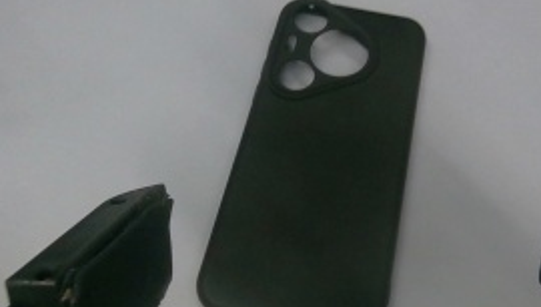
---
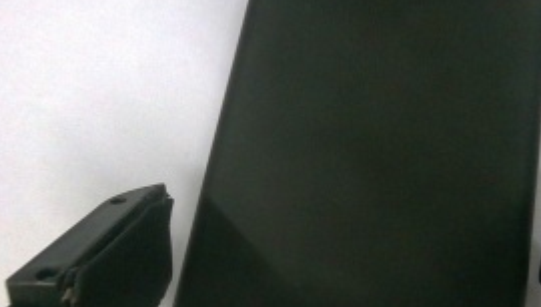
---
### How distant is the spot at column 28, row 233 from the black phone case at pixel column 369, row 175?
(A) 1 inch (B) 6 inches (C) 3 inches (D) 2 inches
(C) 3 inches

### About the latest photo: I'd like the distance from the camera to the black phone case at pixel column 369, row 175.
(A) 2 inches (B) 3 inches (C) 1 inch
(B) 3 inches

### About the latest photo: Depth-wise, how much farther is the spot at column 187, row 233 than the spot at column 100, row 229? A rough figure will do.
1 inch

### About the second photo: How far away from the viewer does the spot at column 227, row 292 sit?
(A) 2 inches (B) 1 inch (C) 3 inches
(C) 3 inches

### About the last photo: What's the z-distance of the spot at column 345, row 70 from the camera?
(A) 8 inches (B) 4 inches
(B) 4 inches

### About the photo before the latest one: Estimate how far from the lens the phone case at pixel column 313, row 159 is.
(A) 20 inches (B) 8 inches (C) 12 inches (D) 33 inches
(B) 8 inches

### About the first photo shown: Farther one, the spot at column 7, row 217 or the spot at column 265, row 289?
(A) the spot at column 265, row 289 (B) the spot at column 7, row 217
(B) the spot at column 7, row 217

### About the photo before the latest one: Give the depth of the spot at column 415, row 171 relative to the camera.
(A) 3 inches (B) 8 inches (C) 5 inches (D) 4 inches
(B) 8 inches

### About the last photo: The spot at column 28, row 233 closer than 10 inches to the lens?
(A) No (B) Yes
(B) Yes

